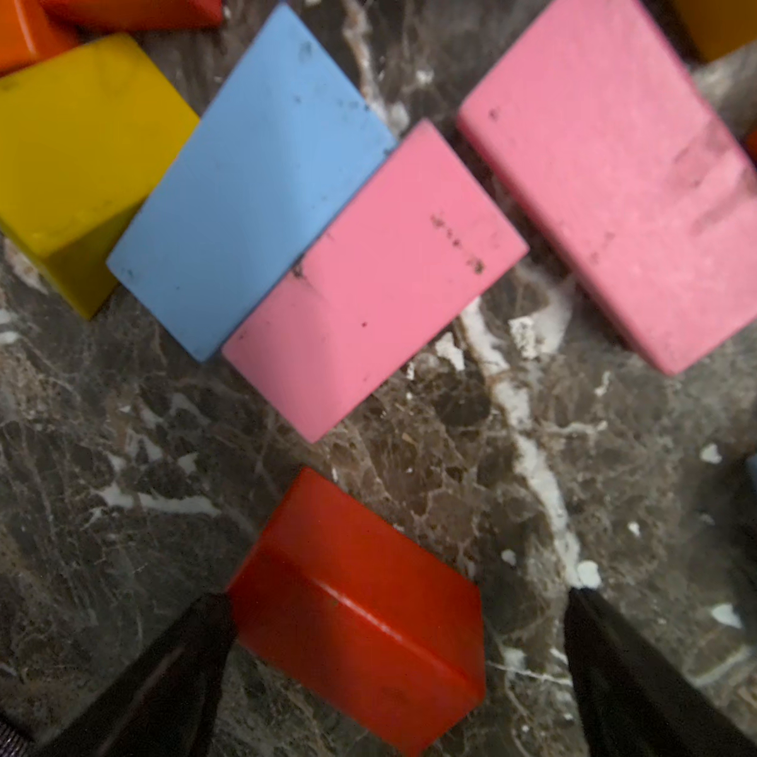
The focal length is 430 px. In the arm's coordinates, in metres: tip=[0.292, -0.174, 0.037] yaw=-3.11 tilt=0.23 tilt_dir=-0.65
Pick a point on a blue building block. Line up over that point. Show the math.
Blue building block: pixel (290, 143)
Going straight down, the gripper lands at: (391, 607)
Gap right in the picture ≈ -0.019 m
Gap up in the picture ≈ 0.090 m
Picture right, in the arm's axes = (cos(yaw), sin(yaw)) = (cos(-3.11), sin(-3.11)) = (-1.000, -0.032)
Picture up, in the arm's axes = (-sin(yaw), cos(yaw)) = (0.032, -1.000)
Move = gap right × picture right + gap up × picture up = -0.019 × (-1.000, -0.032) + 0.090 × (0.032, -1.000) = (0.022, -0.089) m
Goal = tip + move = (0.292, -0.174) + (0.022, -0.089) = (0.314, -0.263) m
Distance to move = √(0.022² + (-0.089)²) = 0.092 m
Already lined up (within 0.02 m)? 0.092 ≥ 0.02, so no
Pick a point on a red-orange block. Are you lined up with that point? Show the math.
Red-orange block: pixel (353, 610)
Going straight down, the gripper lands at: (391, 607)
Gap right in the picture ≈ -0.007 m
Gap up in the picture ≈ 0.005 m
Picture right, in the arm's axes = (cos(yaw), sin(yaw)) = (cos(-3.11), sin(-3.11)) = (-1.000, -0.032)
Picture up, in the arm's axes = (-sin(yaw), cos(yaw)) = (0.032, -1.000)
Move = gap right × picture right + gap up × picture up = -0.007 × (-1.000, -0.032) + 0.005 × (0.032, -1.000) = (0.007, -0.005) m
Goal = tip + move = (0.292, -0.174) + (0.007, -0.005) = (0.299, -0.179) m
Distance to move = √(0.007² + (-0.005)²) = 0.009 m
Lined up (within 0.02 m)? 0.009 < 0.02, so yes
